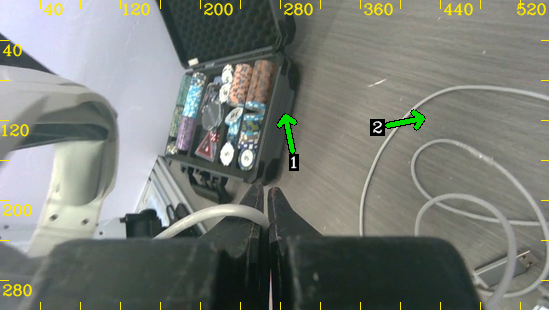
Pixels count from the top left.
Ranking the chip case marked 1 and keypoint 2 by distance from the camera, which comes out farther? The chip case marked 1
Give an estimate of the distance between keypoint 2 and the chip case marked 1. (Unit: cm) 19.8 centimeters
